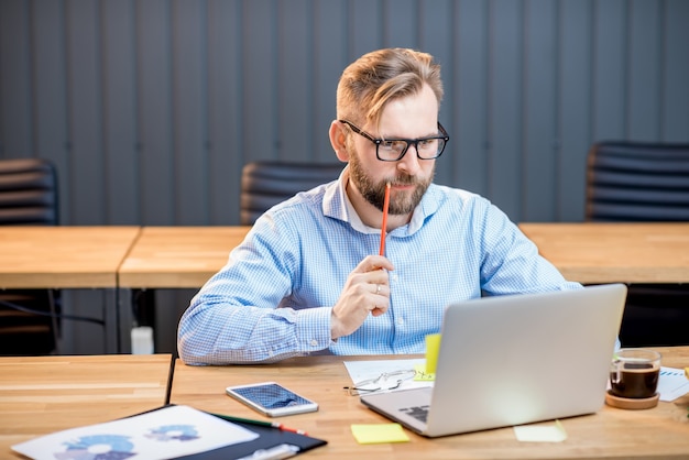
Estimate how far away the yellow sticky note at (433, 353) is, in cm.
230.8
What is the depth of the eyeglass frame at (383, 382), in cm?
257.9
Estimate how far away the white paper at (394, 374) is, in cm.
265.7
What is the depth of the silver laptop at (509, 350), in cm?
233.2
